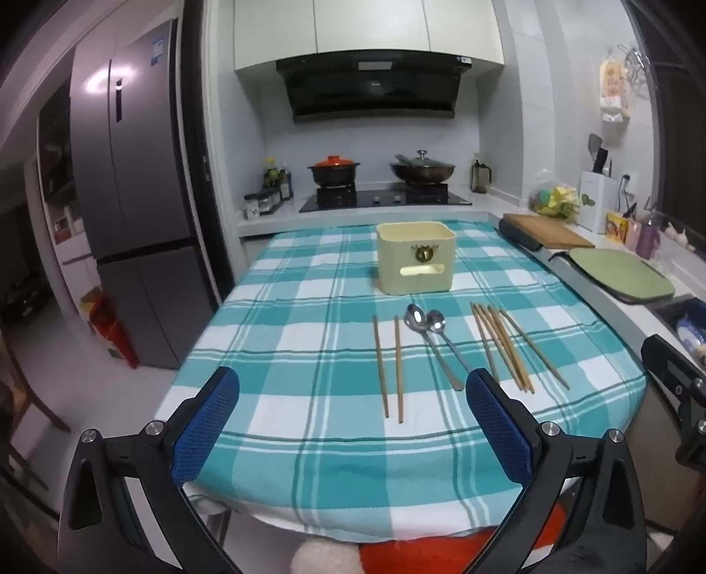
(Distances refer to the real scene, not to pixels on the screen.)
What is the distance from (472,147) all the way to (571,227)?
32.13 inches

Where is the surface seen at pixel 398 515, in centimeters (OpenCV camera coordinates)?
(4.8, 22.5, 20.3)

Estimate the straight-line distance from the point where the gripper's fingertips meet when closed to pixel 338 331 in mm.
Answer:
359

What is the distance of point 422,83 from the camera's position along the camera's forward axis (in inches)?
40.55

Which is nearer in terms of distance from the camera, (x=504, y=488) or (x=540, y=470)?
(x=540, y=470)

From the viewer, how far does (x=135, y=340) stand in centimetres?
130.0

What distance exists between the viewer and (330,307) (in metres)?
0.555

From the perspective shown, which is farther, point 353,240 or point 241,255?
point 241,255

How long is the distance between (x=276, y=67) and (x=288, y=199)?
72.4 centimetres

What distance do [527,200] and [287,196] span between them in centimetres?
122.3

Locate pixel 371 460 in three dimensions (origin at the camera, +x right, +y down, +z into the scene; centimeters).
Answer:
(2.3, 18.9, 26.5)

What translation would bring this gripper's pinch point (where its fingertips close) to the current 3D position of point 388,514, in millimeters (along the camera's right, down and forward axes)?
(39, 189, 75)

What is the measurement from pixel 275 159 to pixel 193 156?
65.8 cm

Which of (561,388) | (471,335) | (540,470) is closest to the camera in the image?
(540,470)

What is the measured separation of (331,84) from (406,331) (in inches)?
48.67

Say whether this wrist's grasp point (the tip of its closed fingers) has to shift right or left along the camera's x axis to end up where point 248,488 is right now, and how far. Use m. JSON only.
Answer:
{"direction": "left", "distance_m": 0.114}

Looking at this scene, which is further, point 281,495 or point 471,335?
point 471,335

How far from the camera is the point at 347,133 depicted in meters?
1.336

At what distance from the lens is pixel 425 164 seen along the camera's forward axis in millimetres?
1092

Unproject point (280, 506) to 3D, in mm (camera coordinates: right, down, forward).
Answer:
(-74, 227, 217)

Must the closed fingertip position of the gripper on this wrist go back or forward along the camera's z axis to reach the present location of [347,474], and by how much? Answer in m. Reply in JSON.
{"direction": "forward", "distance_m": 0.120}

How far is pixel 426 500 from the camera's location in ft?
0.704

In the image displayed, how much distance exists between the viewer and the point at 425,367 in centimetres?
39.1

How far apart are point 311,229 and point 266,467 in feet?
2.900

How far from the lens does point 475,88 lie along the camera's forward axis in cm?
114.8

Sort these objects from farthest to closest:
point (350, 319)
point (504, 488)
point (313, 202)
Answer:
1. point (313, 202)
2. point (350, 319)
3. point (504, 488)

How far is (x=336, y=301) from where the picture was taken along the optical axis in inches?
22.53
